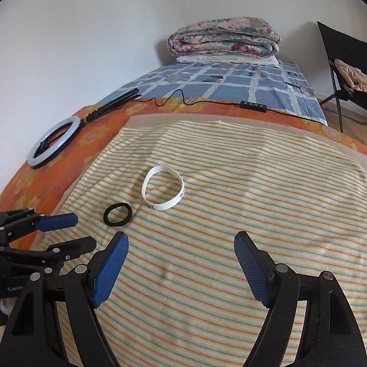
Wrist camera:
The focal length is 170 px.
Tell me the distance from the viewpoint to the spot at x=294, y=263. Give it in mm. 143 mm
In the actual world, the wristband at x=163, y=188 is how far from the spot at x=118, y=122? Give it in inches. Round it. 13 in
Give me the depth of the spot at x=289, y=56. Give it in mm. 934 mm
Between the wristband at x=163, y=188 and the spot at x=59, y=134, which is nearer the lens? the wristband at x=163, y=188
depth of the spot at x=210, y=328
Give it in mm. 121 mm
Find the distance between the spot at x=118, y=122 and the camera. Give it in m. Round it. 0.44 m
